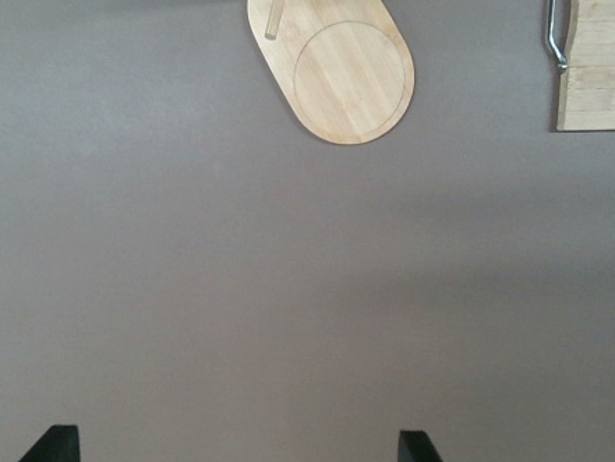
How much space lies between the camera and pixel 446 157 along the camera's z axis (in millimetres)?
621

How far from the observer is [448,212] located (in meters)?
0.63

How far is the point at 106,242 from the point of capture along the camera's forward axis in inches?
24.49

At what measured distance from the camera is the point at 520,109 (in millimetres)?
615

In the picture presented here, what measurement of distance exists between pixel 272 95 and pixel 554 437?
539 mm

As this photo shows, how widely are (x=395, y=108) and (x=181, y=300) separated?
0.33 meters

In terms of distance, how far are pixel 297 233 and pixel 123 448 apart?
0.36 m

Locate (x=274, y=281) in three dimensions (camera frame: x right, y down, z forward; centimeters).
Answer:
(-4.0, 6.0, 63.6)

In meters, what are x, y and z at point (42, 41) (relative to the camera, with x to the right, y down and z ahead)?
(-0.292, -0.209, 0.585)

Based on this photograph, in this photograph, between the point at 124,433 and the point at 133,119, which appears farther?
the point at 124,433

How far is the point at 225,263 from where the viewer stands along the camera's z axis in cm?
63.1

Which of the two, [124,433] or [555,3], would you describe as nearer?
[555,3]

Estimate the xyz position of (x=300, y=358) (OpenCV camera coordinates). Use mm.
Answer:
(-9, 154, 652)

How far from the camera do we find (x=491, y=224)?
634mm

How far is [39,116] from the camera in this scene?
597 millimetres

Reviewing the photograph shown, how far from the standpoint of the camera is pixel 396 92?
60.0cm

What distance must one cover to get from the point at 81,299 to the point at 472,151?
1.596ft

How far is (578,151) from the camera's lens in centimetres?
62.4

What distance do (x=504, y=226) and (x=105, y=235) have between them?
1.518 ft

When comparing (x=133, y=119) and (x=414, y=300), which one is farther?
(x=414, y=300)

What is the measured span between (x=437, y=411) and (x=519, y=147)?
32.8 centimetres
